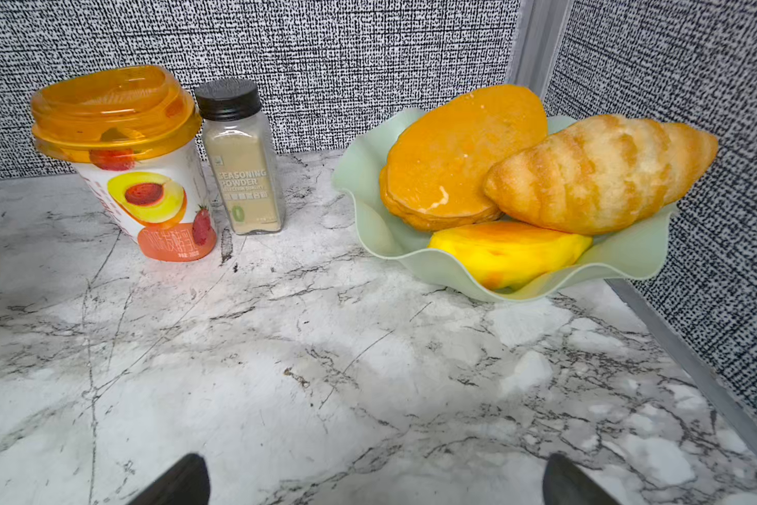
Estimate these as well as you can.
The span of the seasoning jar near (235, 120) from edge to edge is 1.9 inches.
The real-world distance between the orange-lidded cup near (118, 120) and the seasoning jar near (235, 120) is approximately 2.7 inches.
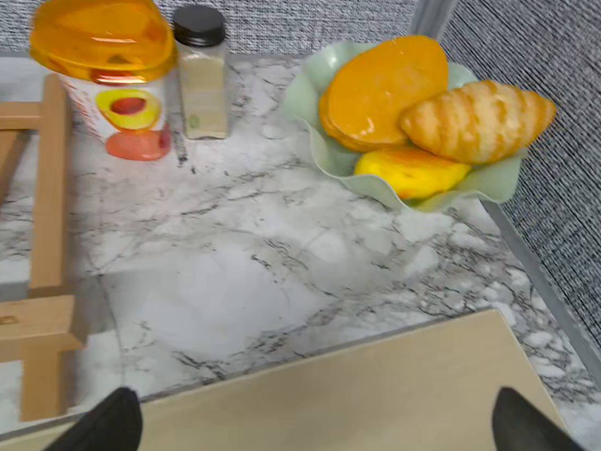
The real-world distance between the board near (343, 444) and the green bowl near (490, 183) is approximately 9.1 inches.
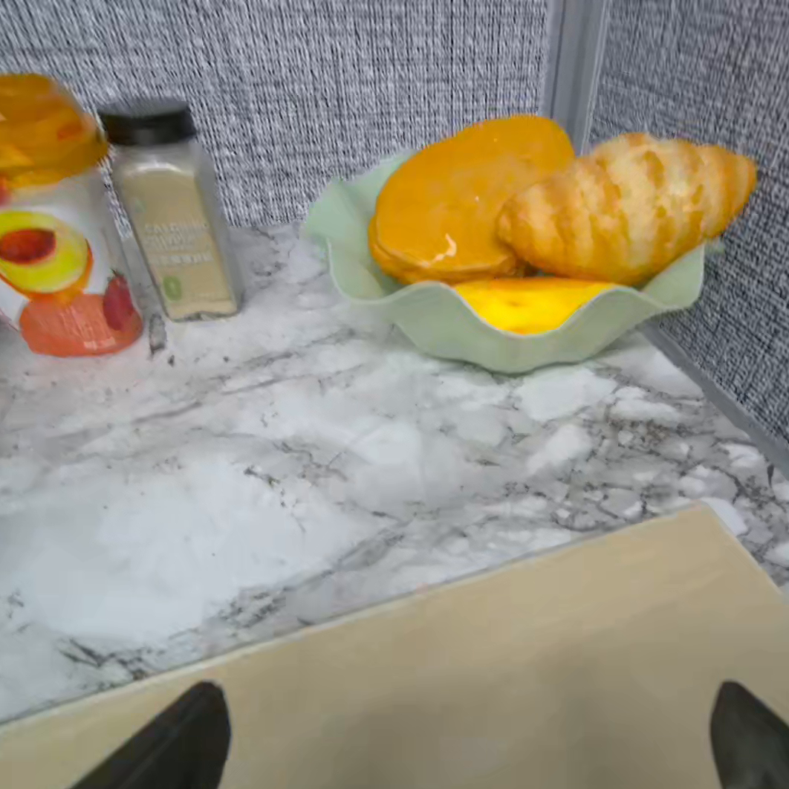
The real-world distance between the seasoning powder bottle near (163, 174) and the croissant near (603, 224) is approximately 9.1 inches.
